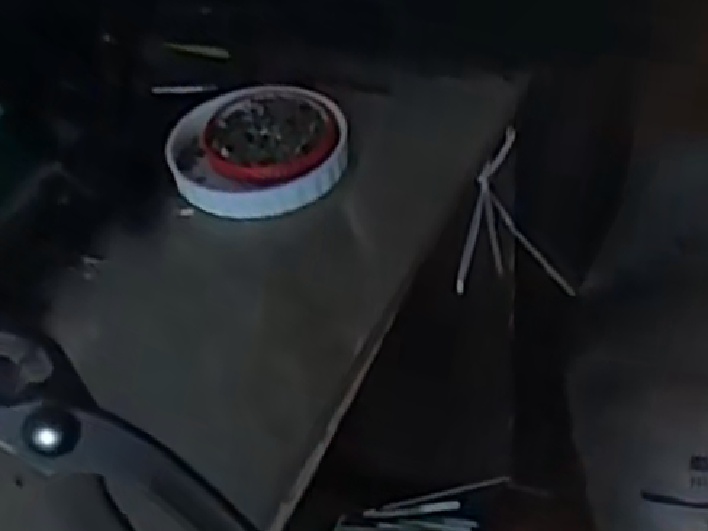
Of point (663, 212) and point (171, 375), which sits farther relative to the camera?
point (663, 212)

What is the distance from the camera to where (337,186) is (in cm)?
52.5

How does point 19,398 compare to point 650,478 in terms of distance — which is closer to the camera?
point 19,398

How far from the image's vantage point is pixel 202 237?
1.679ft

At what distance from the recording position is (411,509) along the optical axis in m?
1.208

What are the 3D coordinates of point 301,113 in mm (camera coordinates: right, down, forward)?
(-26, -77, 551)

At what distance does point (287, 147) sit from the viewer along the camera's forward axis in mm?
532

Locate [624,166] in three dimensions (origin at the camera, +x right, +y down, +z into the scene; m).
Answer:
(0.268, -0.096, 1.021)

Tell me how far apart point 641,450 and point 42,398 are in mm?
907

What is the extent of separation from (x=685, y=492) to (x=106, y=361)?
792 mm

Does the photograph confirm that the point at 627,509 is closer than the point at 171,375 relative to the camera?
No

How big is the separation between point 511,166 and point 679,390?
30.9 cm

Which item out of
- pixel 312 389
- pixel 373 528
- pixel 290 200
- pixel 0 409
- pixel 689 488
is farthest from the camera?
pixel 373 528

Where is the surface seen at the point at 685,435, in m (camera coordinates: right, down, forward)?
(0.338, 0.173, 1.019)

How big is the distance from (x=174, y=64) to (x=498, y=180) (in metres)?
0.335

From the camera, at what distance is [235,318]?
1.504 ft

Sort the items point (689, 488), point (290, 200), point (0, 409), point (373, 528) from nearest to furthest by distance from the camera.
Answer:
point (0, 409)
point (290, 200)
point (689, 488)
point (373, 528)

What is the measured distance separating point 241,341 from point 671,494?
30.20 inches

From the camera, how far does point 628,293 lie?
3.562ft

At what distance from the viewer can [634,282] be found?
108.4 centimetres

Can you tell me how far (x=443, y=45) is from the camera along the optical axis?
26.25 inches

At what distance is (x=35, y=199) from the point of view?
51.7cm

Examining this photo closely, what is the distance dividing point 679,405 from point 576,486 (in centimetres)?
21.6
